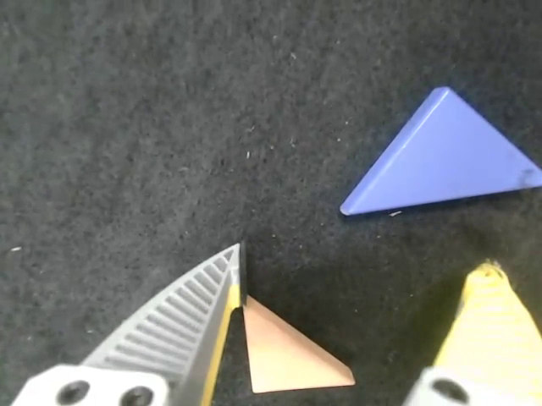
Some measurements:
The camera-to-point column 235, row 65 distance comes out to 11.0cm.
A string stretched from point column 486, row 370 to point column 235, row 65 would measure 9.6cm.
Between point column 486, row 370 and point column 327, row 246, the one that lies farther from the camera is point column 327, row 246.
